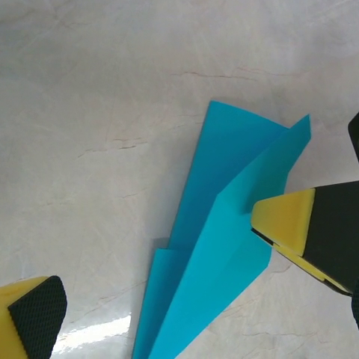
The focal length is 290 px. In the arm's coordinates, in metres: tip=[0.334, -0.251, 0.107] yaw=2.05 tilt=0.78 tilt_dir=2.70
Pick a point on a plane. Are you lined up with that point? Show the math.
Plane: pixel (224, 246)
Spot straight below the gripper: (108, 243)
Error right in the image ≈ 0.073 m
Error up in the image ≈ -0.011 m
Image right, in the arm's axes = (cos(yaw), sin(yaw)) = (cos(2.05), sin(2.05)) = (-0.461, 0.887)
Image up, in the arm's axes = (-sin(yaw), cos(yaw)) = (-0.887, -0.461)
Move = error right × image right + error up × image up = 0.073 × (-0.461, 0.887) + (-0.011) × (-0.887, -0.461) = (-0.024, 0.070) m
Goal = tip + move = (0.334, -0.251) + (-0.024, 0.070) = (0.310, -0.181) m
Distance to move = √((-0.024)² + 0.070²) = 0.074 m
Lined up (within 0.02 m)? 0.074 ≥ 0.02, so no
